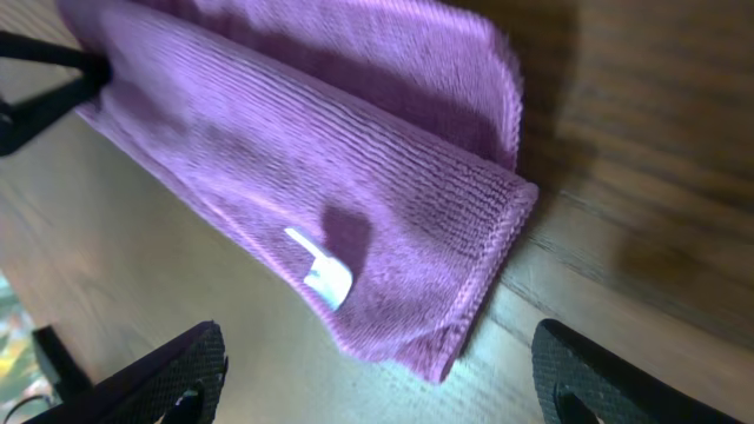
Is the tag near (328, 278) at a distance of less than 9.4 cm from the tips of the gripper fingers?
yes

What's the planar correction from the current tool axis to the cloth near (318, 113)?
Move 1.9 cm left and 4.7 cm up.

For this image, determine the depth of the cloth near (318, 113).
About 13.1 cm.

